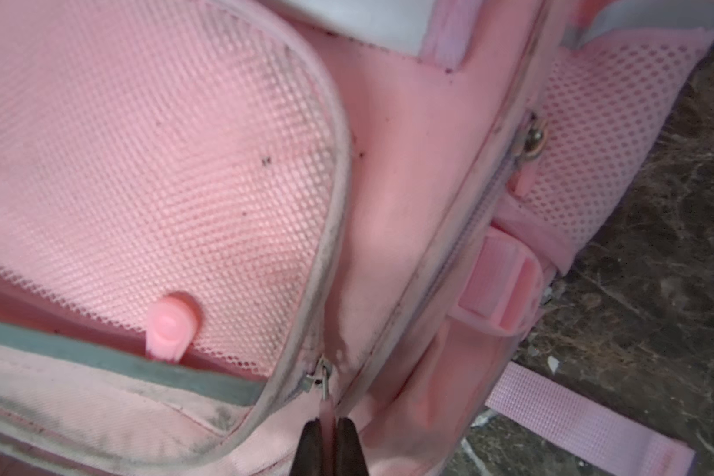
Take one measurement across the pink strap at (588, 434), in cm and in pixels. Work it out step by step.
Physical size ≈ 2.7 cm
Opposite edges: (578, 456), (602, 406)
Size in pixels = sqrt((602 - 578)^2 + (456 - 406)^2) = 55 px
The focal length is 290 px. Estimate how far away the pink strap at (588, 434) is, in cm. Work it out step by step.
Distance = focal length * physical size / size in pixels = 290 * 2.7 / 55 = 14.2 cm
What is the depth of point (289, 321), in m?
0.081
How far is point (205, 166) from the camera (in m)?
0.066
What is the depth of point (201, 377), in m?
0.084
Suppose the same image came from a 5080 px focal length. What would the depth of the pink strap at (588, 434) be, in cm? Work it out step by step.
Distance = focal length * physical size / size in pixels = 5080 * 2.7 / 55 = 249.4 cm
